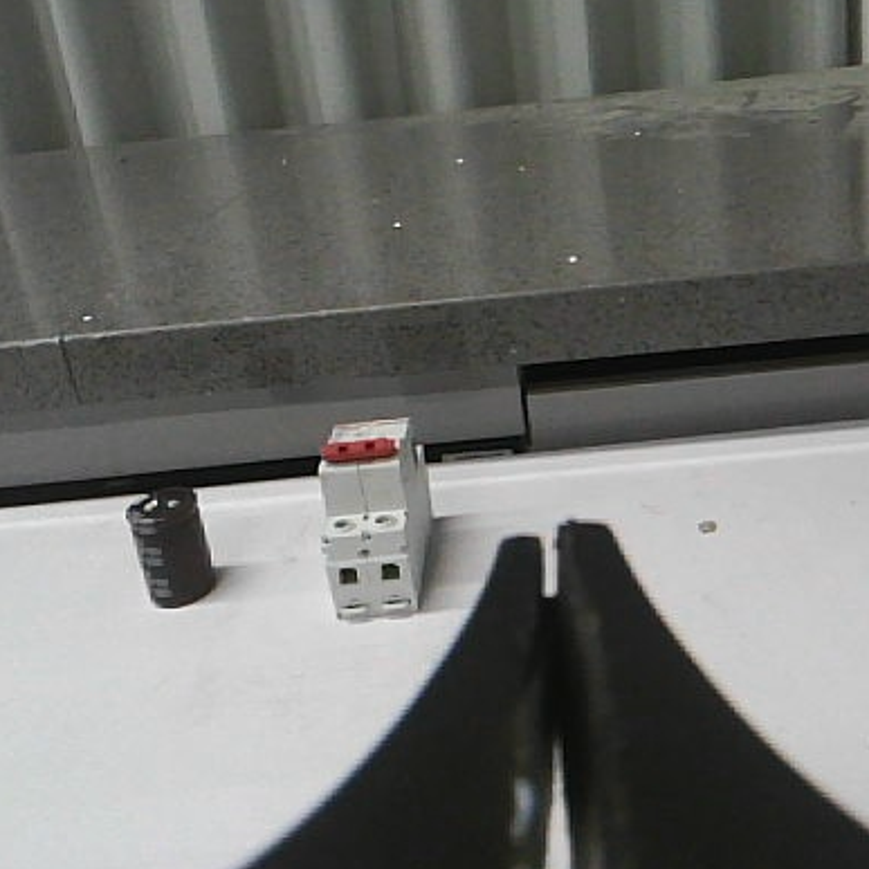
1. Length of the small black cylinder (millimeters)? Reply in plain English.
The maximum extent of the small black cylinder is roughly 51 mm.
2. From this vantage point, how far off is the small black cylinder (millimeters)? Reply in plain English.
The depth of the small black cylinder is 483 mm.
